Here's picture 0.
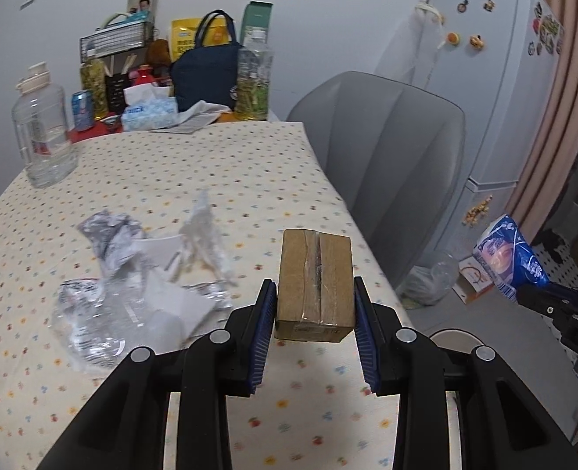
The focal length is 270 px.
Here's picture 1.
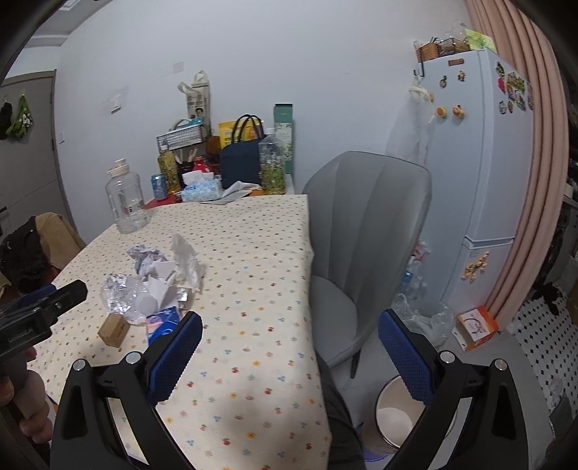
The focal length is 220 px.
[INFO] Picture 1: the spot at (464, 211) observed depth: 0.737 metres
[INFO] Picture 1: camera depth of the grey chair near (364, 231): 0.640 metres
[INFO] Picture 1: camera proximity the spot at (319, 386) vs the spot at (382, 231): the spot at (319, 386)
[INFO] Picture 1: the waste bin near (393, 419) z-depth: 0.500 metres
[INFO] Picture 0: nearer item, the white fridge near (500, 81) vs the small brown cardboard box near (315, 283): the small brown cardboard box
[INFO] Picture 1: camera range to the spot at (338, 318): 0.644 metres
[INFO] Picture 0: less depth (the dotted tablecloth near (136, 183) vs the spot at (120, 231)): the spot at (120, 231)
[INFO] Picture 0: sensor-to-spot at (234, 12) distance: 0.720 metres
